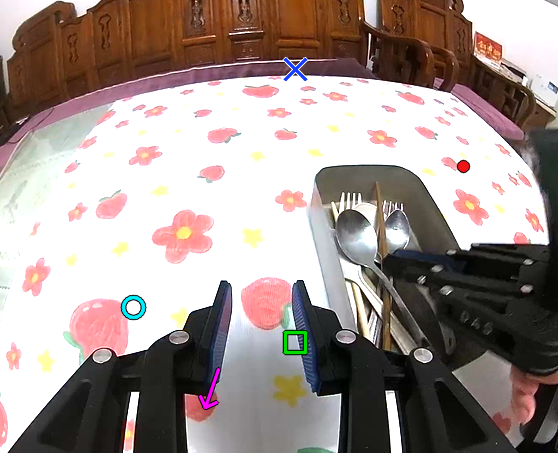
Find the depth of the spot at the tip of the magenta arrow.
Looks like 15.8 cm.
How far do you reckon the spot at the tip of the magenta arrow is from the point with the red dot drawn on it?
roughly 49.7 cm
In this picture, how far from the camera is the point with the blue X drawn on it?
It's 93.6 cm away.
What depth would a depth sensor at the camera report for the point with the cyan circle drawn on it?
Close to 20.6 cm.
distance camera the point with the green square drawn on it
Maybe 19.6 cm.
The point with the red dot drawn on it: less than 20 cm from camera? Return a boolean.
false
